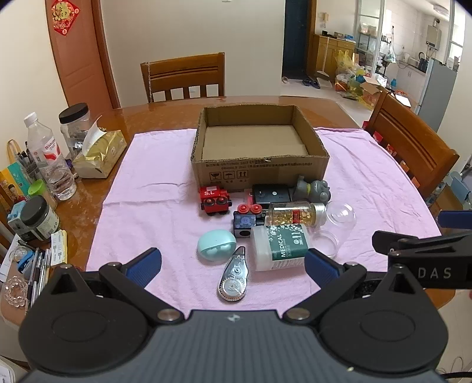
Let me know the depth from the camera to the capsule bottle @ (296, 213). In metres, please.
0.330 meters
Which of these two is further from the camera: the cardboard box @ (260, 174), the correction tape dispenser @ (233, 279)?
The cardboard box
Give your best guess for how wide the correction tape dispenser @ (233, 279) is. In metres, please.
0.035 meters
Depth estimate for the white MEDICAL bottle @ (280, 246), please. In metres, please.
0.292 meters
